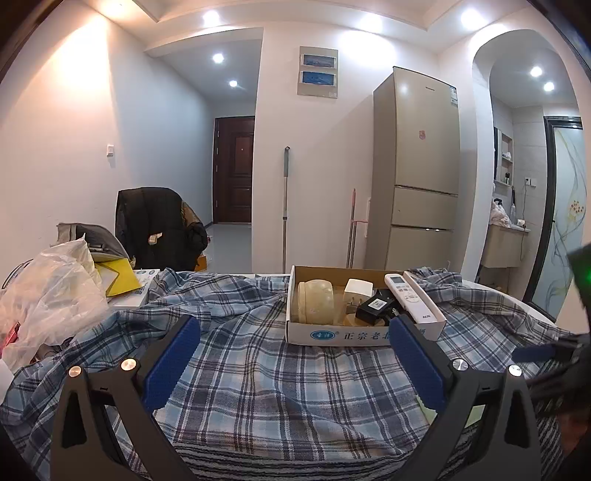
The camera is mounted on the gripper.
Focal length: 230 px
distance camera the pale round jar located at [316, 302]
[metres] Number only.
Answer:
0.284
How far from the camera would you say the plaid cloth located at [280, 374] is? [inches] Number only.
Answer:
9.4
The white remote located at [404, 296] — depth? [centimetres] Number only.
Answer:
34.0
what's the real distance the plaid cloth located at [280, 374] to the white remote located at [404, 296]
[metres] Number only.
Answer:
0.234
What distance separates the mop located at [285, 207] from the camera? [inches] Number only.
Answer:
68.3
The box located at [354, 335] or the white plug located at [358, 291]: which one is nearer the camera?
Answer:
box
